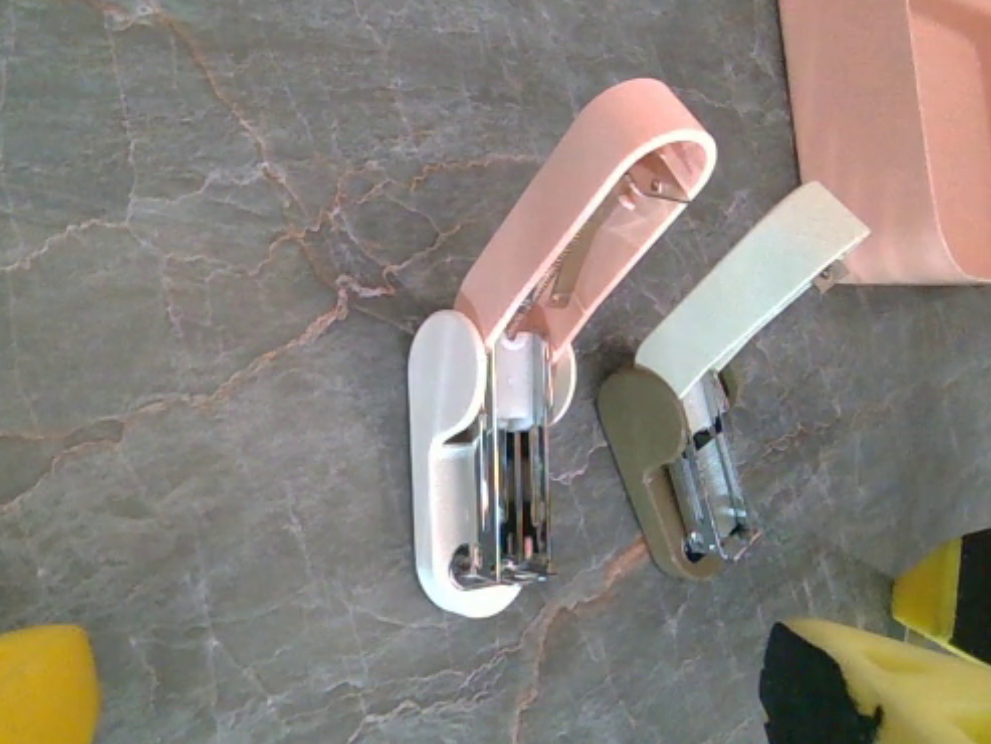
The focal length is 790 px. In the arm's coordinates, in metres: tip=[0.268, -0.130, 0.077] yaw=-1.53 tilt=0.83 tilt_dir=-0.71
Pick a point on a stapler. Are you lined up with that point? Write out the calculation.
Stapler: pixel (477, 469)
Going straight down, the gripper lands at: (216, 593)
Offset right in the image ≈ 0.051 m
Offset up in the image ≈ 0.022 m
Image right, in the arm's axes = (cos(yaw), sin(yaw)) = (cos(-1.53), sin(-1.53)) = (0.041, -0.999)
Image up, in the arm's axes = (-sin(yaw), cos(yaw)) = (0.999, 0.041)
Move = offset right · image right + offset up · image up = 0.051 · (0.041, -0.999) + 0.022 · (0.999, 0.041) = (0.024, -0.050) m
Target = tip + move = (0.268, -0.130) + (0.024, -0.050) = (0.292, -0.180) m
Length of the move = √(0.024² + (-0.050)²) = 0.055 m
Lined up (within 0.02 m)? 0.055 ≥ 0.02, so no
